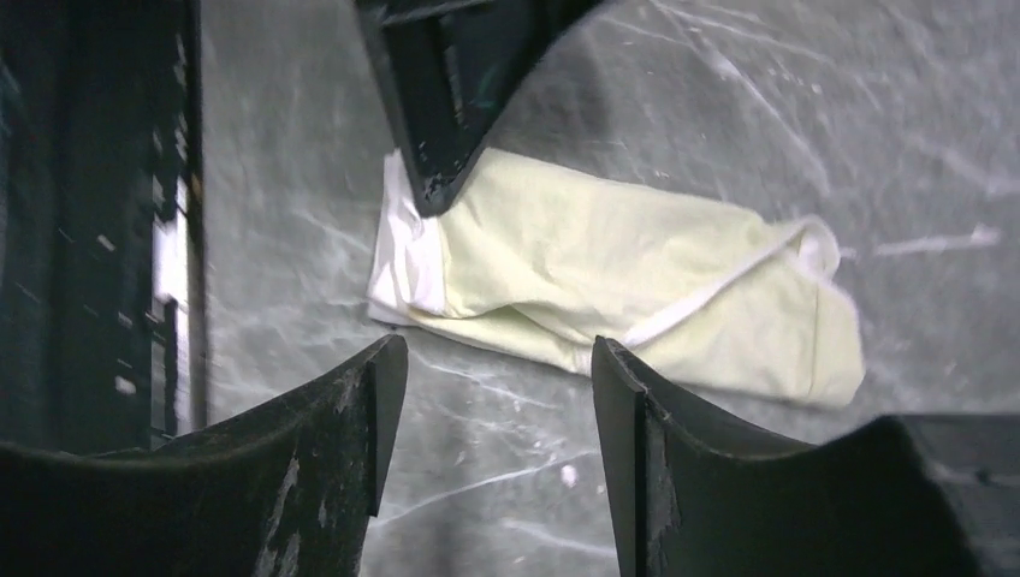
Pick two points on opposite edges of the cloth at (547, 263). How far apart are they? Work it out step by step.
Physical size ≈ 22.8 cm
Endpoints: (379, 228), (857, 328)
Apparent size = √((857 - 379)² + (328 - 228)²) = 488 px
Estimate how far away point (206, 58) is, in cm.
22.0
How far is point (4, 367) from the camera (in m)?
0.18
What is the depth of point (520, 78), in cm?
18.9
